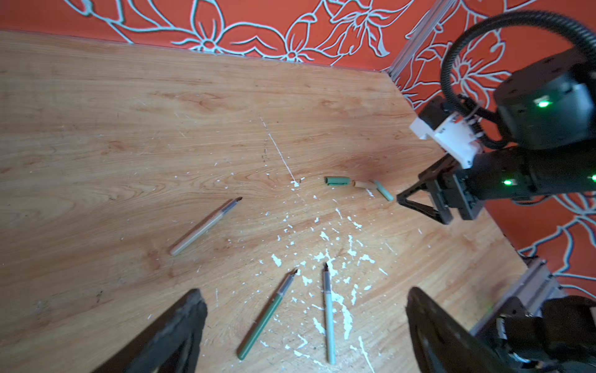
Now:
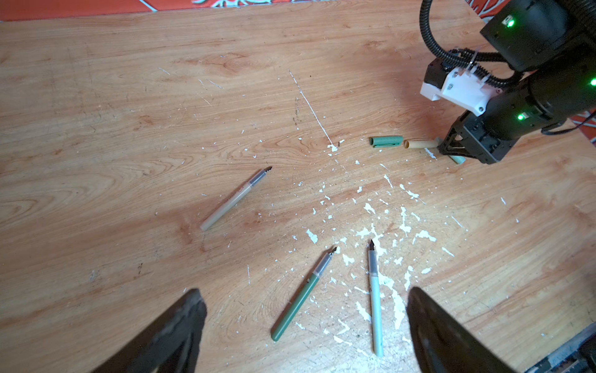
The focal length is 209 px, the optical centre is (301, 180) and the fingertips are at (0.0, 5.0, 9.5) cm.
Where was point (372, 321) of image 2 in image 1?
[326, 333]
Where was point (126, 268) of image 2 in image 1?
[82, 297]
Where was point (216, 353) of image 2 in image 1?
out of view
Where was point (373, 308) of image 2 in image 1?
[327, 322]
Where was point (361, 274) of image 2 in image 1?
[317, 293]
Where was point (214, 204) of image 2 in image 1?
[185, 230]
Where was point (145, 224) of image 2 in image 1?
[108, 250]
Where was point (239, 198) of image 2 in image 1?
[211, 225]
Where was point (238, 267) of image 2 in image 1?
[206, 291]
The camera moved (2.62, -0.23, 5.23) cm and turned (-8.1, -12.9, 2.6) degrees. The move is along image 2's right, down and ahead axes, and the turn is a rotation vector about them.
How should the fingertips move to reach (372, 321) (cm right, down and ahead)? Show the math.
Same point in image 1: (326, 333)
Lens distortion: small
Without the rotation = (326, 333) rotated by (8.1, 12.9, -2.6) degrees = (378, 296)
Shift in y = 296 − 321 = -25 px
Pixels from centre = 296 − 180 = 116 px
Depth = (focal length × move down − pixels from centre × move ahead) / shift = (209 × (-0.23) − 116 × 5.23) / (-25) = (-48.07 − 606.68) / (-25) = -654.75 / (-25) = 26.2 cm
Right of the camera ≈ 8.9 cm
Down from the camera ≈ 16.5 cm
Offset = (right, down, depth) − fingertips = (8.9, 16.5, 26.2) − (0.0, 5.0, 9.5) = (8.9, 11.5, 16.7) cm
Would closing now pinch that exact spot? no
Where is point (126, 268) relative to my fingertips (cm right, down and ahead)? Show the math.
Same point in image 1: (82, 297)
Lens distortion: small
Without the rotation = (82, 297) rotated by (8.1, 12.9, -2.6) degrees = (175, 252)
Shift in x = 175 − 126 = 49 px
Pixels from centre = 175 − 301 = -126 px
Depth = (focal length × move right − pixels from centre × move ahead) / shift = (209 × 2.62 − (-126) × 5.23) / 49 = (547.58 − (-658.98)) / 49 = 1206.56 / 49 = 24.6 cm
Right of the camera ≈ -20.6 cm
Down from the camera ≈ 9.8 cm
Offset = (right, down, depth) − fingertips = (-20.6, 9.8, 24.6) − (0.0, 5.0, 9.5) = (-20.6, 4.8, 15.1) cm
Would closing now pinch that exact spot? no
